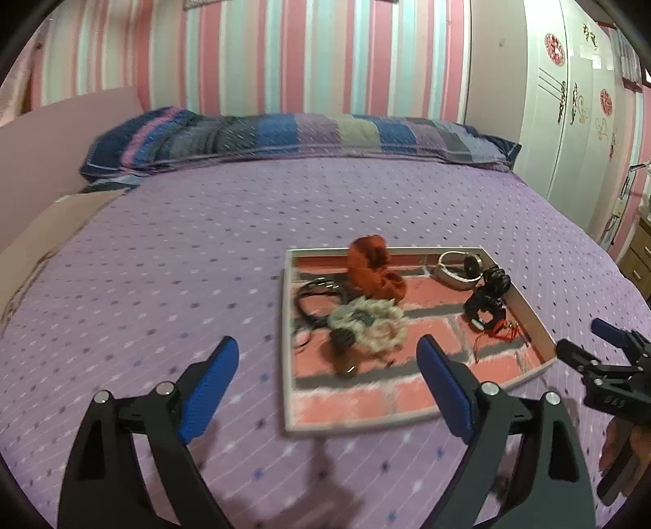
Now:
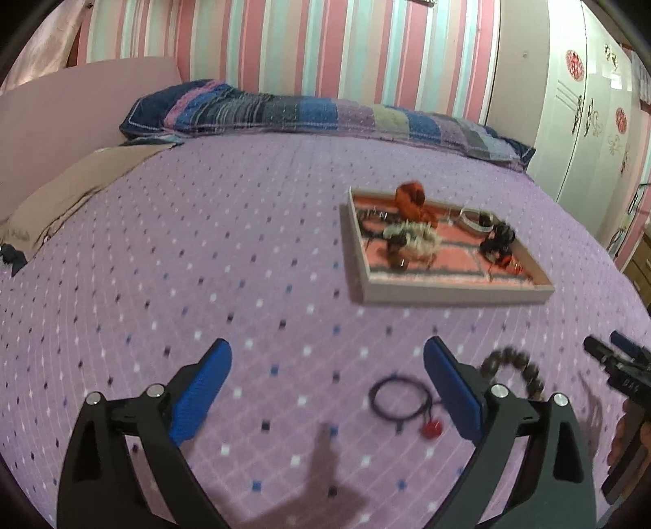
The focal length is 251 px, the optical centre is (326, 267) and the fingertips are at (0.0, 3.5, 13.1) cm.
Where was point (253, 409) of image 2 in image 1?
out of view
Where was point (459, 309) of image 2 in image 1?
[426, 424]
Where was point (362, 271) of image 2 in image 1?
[285, 402]
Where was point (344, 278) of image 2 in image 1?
[273, 398]
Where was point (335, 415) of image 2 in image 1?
out of view
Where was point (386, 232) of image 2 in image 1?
[332, 319]
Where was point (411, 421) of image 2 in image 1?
out of view
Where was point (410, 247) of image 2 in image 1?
[362, 344]
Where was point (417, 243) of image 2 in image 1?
[370, 339]
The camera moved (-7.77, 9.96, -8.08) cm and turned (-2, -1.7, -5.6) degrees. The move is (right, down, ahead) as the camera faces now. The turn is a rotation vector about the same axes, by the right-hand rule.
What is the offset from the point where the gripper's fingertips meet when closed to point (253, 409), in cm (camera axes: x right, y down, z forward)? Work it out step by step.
Match in image 1: out of view, so can't triangulate
Depth ≈ 16.8 cm
Right of the camera ≈ -5.7 cm
Down from the camera ≈ 11.2 cm
From the fingertips = (right, down, depth) - fingertips = (-5.7, 11.2, 16.8) - (0.0, 3.5, 13.1) = (-5.7, 7.7, 3.7) cm
Is that point where the fingertips would close? no
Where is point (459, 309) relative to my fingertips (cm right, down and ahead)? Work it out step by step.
Match in image 1: (426, 424)
Lens distortion: too large to triangulate
Depth ≈ 27.1 cm
Right of the camera ≈ 16.2 cm
Down from the camera ≈ 5.1 cm
From the fingertips = (right, down, depth) - fingertips = (16.2, 5.1, 27.1) - (0.0, 3.5, 13.1) = (16.2, 1.6, 14.0) cm
Is that point where the fingertips would close? no
